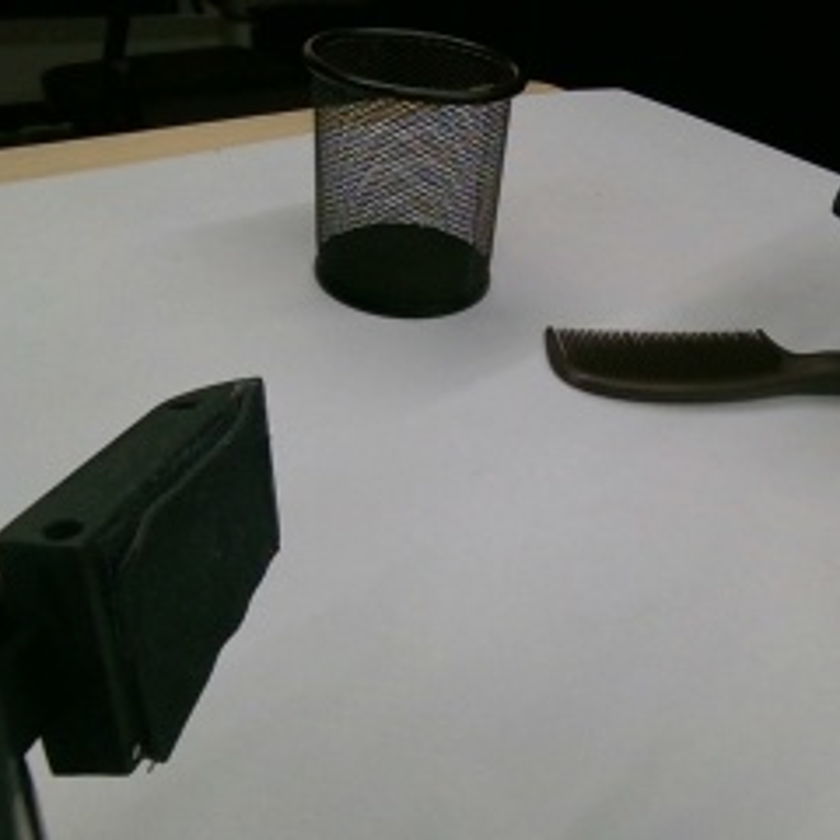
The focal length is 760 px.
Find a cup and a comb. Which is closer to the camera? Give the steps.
Cup: pixel (404, 113), depth ≈ 28.1 cm
Comb: pixel (614, 362), depth ≈ 32.6 cm
Depths: 28.1 < 32.6
Answer: cup
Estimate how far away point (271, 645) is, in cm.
20.3
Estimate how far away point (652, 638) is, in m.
0.22
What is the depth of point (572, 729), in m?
0.20
